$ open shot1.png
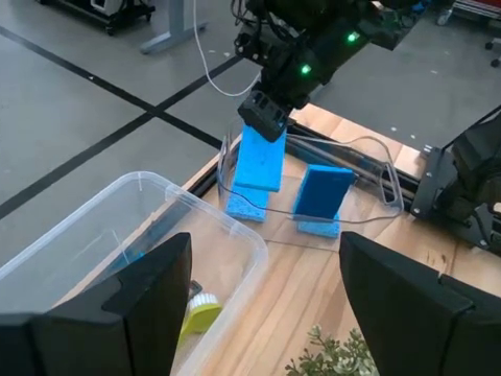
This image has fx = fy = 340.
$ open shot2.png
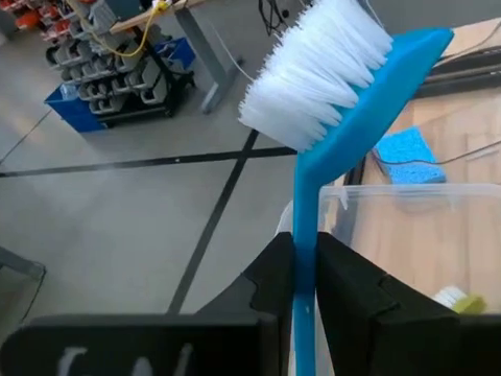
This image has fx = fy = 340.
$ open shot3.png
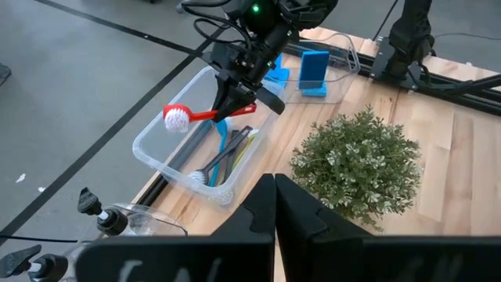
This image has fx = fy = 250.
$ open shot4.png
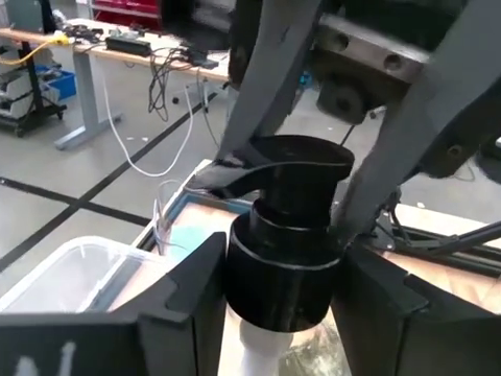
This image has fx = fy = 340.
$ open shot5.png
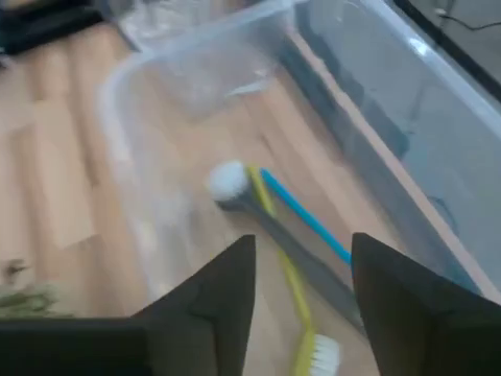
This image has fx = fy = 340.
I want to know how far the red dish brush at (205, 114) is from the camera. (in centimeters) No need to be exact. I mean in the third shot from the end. Its depth is about 44 centimeters.
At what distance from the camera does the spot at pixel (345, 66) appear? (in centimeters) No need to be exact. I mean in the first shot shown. Looks like 275 centimeters.
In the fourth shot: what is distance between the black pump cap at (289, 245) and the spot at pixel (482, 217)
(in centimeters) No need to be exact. 286 centimeters or so.
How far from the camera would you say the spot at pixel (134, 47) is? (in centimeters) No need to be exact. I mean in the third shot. 222 centimeters from the camera.
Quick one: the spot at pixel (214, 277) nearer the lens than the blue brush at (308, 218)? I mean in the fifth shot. Yes.
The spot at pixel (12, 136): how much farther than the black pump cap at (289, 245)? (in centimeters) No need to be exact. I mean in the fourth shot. Approximately 246 centimeters.
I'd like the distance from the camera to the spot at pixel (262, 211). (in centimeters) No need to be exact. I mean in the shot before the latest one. Depth: 8 centimeters.
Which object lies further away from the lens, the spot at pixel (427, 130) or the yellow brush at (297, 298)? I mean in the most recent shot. The yellow brush at (297, 298), it's more distant.
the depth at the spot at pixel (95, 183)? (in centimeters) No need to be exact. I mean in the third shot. Roughly 145 centimeters.
